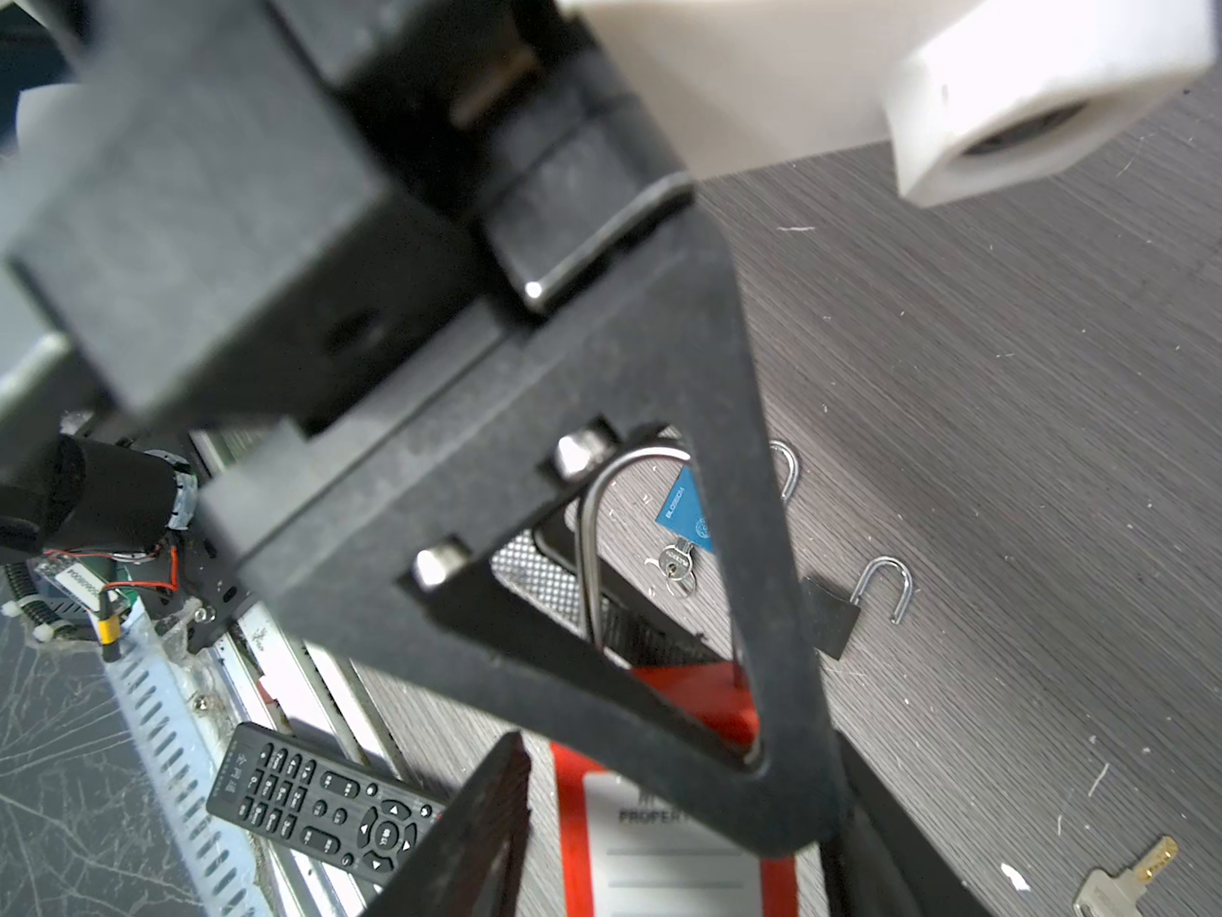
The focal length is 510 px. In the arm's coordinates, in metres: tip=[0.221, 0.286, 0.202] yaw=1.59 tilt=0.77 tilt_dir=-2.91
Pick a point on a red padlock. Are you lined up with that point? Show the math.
Red padlock: pixel (672, 827)
Going straight down, the gripper lands at: (666, 758)
Gap right in the picture ≈ 0.005 m
Gap up in the picture ≈ -0.005 m
Picture right, in the arm's axes = (cos(yaw), sin(yaw)) = (cos(1.59), sin(1.59)) = (-0.019, 1.000)
Picture up, in the arm's axes = (-sin(yaw), cos(yaw)) = (-1.000, -0.019)
Move = gap right × picture right + gap up × picture up = 0.005 × (-0.019, 1.000) + (-0.005) × (-1.000, -0.019) = (0.005, 0.005) m
New position = tip + move = (0.221, 0.286) + (0.005, 0.005) = (0.226, 0.291) m
Distance to move = √(0.005² + 0.005²) = 0.007 m
Lined up (within 0.02 m)? 0.007 < 0.02, so yes
